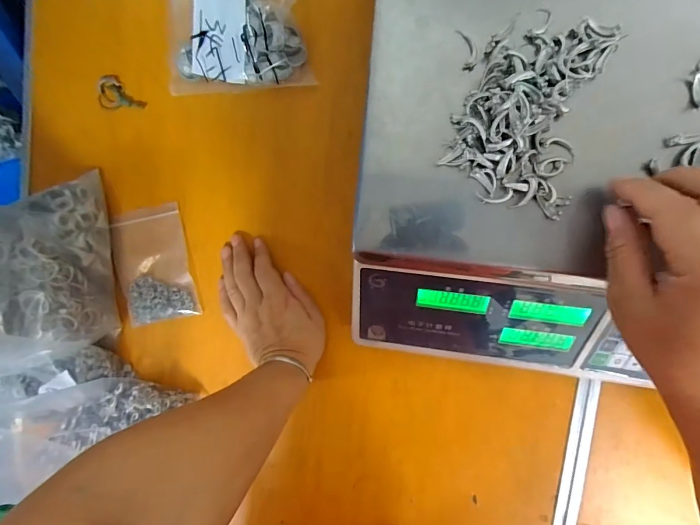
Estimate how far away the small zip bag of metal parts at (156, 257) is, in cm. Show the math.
Edge pixels: (141, 209), (166, 319)
Real span ≈ 12.0 cm
Span in the image = √((166 - 141)² + (319 - 209)²) = 113 px
Focal length ≈ 370 px
Depth = focal length · real span / span in the image = 370 · 12.0 / 113 = 39.3 cm
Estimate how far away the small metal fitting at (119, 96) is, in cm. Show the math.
Edge pixels: (98, 102), (146, 102)
Real span ≈ 4.9 cm
Span in the image = 146 - 98 = 48 px
Depth = focal length · real span / span in the image = 370 · 4.9 / 48 = 37.8 cm
